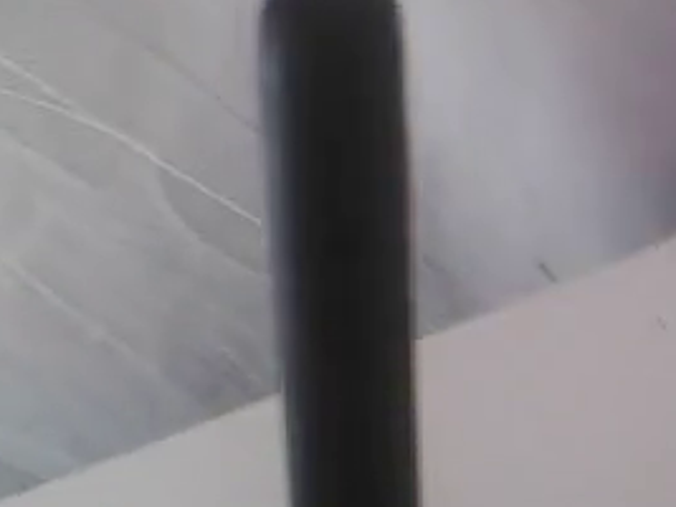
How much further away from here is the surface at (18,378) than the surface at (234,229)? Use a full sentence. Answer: The surface at (18,378) is more remote from the camera than the surface at (234,229) by 15.4 centimetres.
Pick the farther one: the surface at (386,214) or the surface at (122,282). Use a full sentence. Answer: In this photo, of the surface at (386,214) and the surface at (122,282), the more distant one is the surface at (122,282).
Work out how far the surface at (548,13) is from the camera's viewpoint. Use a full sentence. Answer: Relative to the camera, the surface at (548,13) sits at a depth of 45.5 centimetres.
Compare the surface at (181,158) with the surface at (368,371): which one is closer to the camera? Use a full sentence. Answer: Between the surface at (181,158) and the surface at (368,371), the one that comes first in depth is the surface at (368,371).
